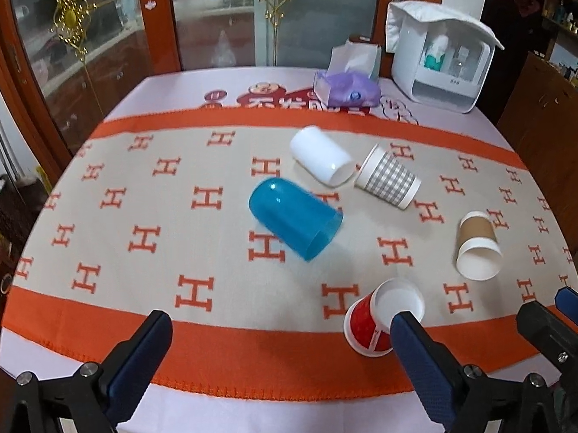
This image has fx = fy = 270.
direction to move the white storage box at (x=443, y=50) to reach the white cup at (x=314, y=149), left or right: left
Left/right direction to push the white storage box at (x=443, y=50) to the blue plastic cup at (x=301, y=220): left.
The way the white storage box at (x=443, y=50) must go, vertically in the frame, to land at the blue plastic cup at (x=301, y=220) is down.
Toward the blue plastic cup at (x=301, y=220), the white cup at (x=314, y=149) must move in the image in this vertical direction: down.
